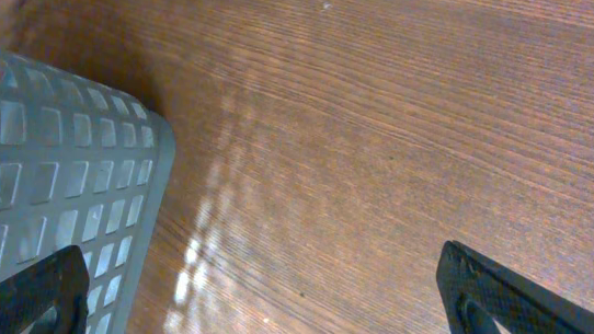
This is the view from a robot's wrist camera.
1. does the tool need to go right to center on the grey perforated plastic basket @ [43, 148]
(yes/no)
no
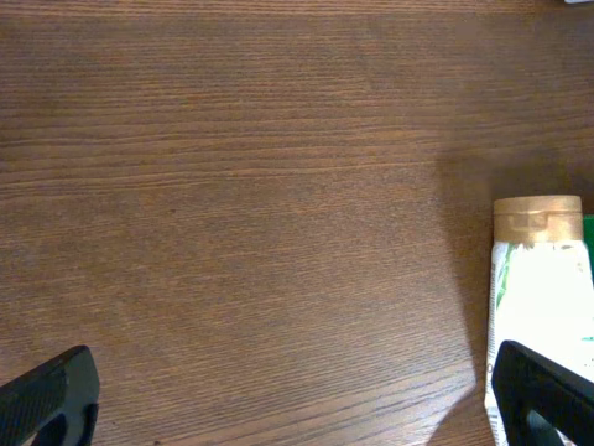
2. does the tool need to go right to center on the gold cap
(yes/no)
yes
